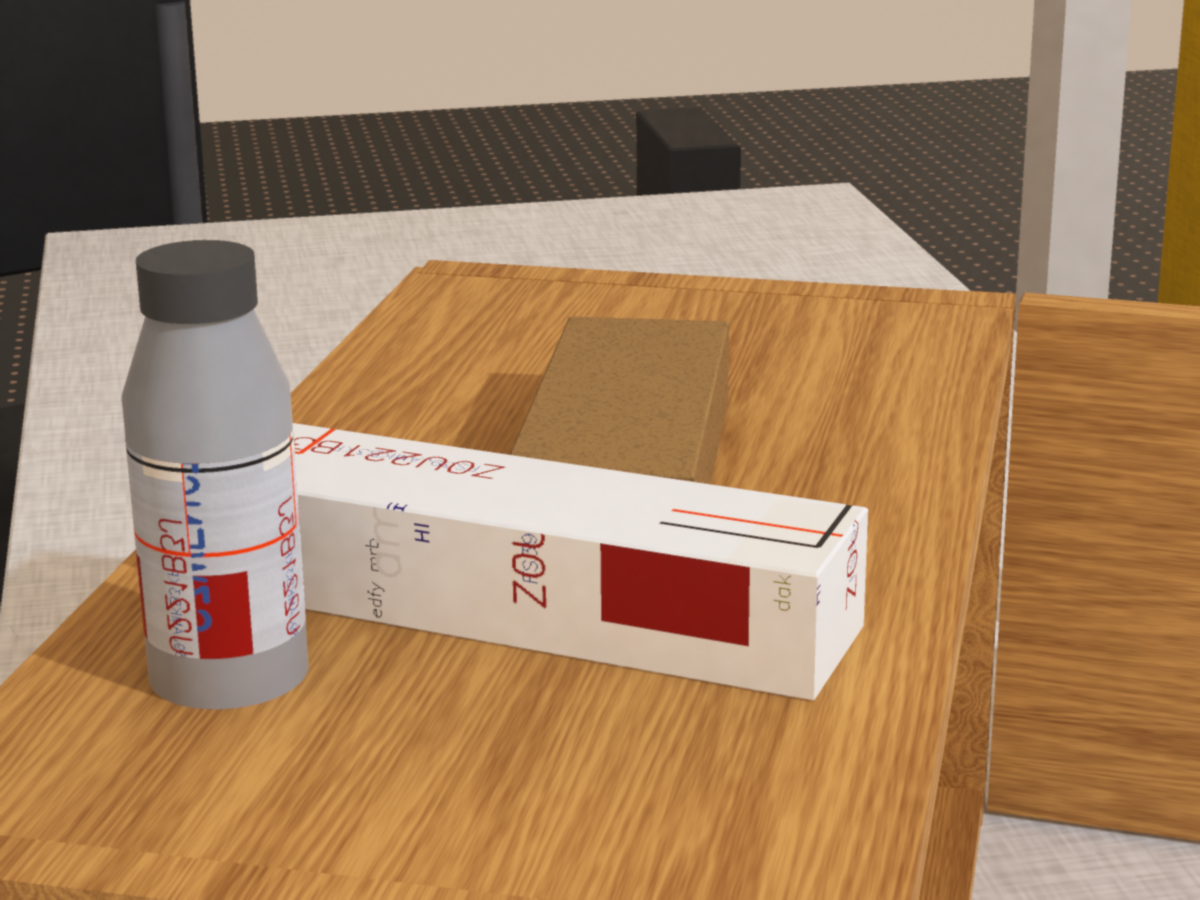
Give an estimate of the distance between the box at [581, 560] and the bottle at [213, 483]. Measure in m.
0.103 m

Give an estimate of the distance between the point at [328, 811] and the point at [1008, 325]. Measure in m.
0.424 m

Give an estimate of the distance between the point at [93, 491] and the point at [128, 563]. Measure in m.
0.684 m

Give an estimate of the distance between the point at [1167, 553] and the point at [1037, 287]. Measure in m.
1.490 m

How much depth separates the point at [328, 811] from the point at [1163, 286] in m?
3.075 m

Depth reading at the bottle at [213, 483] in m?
0.575 m

